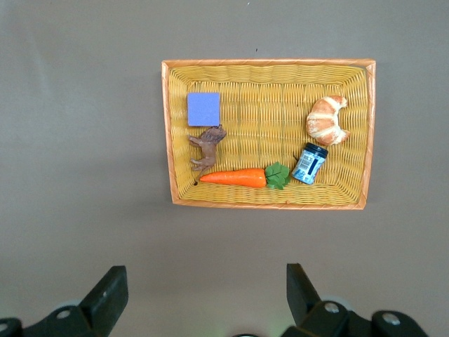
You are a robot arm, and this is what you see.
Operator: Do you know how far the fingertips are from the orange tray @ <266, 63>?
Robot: approximately 0.420 metres
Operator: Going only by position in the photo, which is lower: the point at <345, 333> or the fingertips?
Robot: the point at <345, 333>
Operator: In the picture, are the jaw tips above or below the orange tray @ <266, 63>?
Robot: below
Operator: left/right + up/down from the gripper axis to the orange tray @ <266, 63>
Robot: 0.087 metres to the right; 0.212 metres up
